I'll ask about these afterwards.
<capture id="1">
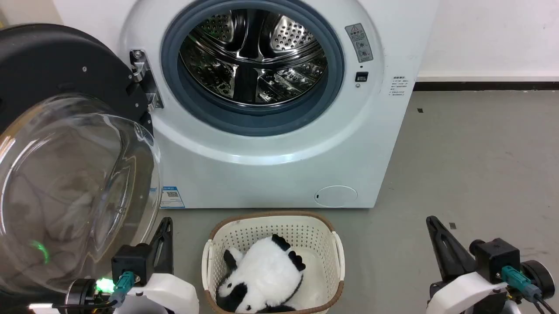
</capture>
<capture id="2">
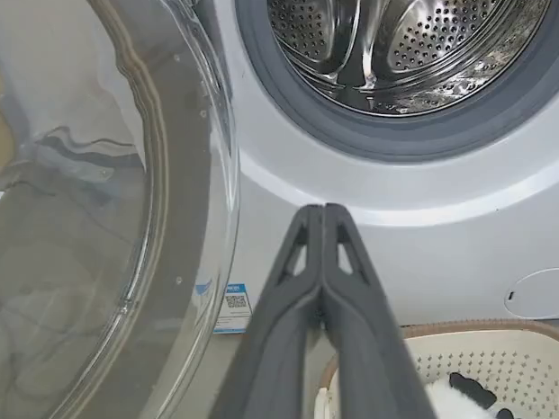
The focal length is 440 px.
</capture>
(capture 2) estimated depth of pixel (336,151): 19.2 in
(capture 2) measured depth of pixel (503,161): 18.5 in
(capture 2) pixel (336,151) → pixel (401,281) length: 8.4 in
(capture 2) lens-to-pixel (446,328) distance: 19.8 in
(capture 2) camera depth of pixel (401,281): 22.9 in
